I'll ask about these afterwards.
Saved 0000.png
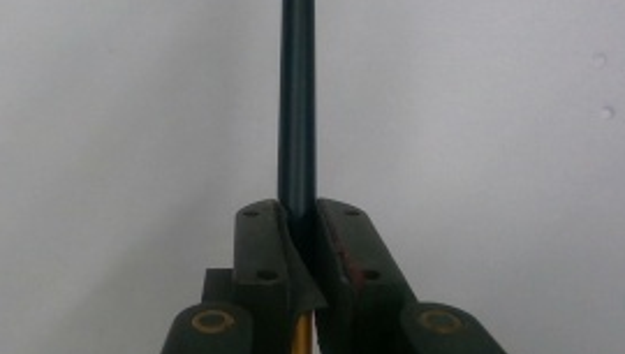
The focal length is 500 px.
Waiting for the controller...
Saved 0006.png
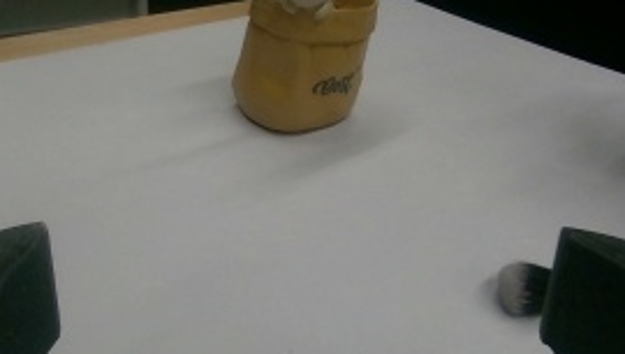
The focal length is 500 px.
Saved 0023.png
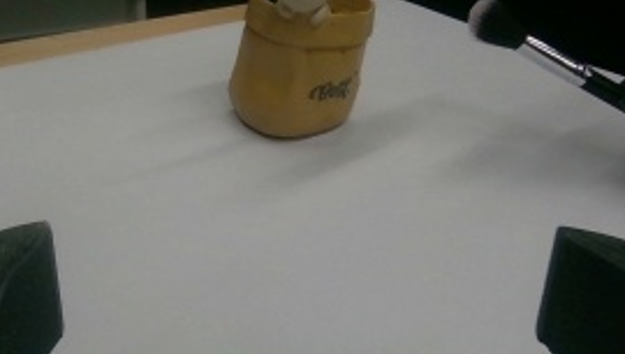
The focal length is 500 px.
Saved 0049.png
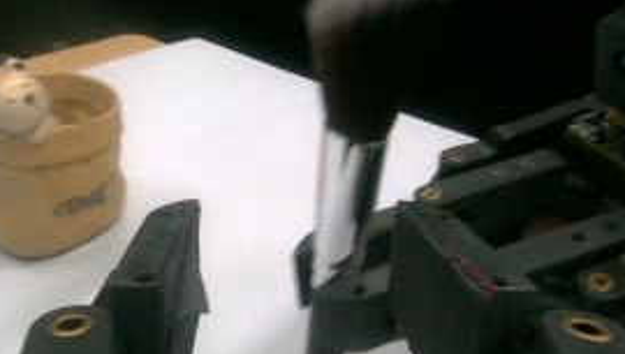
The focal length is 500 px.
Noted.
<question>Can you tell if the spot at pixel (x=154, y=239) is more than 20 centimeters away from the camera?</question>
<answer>No</answer>
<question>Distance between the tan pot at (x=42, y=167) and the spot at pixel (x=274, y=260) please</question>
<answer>13.8 centimeters</answer>
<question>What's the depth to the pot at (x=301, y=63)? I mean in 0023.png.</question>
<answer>29.2 centimeters</answer>
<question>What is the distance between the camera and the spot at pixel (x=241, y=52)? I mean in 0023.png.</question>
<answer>31.2 centimeters</answer>
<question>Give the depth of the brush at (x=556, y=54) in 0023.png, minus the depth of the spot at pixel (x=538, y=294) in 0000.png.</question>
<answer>17.0 centimeters</answer>
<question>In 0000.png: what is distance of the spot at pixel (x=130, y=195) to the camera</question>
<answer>14.8 centimeters</answer>
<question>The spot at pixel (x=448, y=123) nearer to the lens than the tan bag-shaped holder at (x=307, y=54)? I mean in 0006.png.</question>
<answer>No</answer>
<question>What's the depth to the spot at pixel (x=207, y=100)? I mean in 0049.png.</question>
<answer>45.9 centimeters</answer>
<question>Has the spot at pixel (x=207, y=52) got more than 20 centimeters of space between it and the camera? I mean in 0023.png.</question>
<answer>Yes</answer>
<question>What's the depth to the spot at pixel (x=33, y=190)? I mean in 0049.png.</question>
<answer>23.2 centimeters</answer>
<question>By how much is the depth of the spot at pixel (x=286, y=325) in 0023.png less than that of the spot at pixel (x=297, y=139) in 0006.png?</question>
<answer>12.2 centimeters</answer>
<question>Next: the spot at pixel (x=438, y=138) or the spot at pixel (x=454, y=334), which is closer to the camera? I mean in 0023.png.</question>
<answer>The spot at pixel (x=454, y=334)</answer>
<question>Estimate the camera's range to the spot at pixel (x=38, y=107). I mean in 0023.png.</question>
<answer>30.7 centimeters</answer>
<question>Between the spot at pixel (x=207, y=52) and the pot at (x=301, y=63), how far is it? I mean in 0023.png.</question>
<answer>16.1 centimeters</answer>
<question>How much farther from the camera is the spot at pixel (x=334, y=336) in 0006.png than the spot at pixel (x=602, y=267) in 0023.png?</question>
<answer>11.7 centimeters</answer>
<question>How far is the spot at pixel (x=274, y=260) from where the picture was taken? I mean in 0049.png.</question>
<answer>29.7 centimeters</answer>
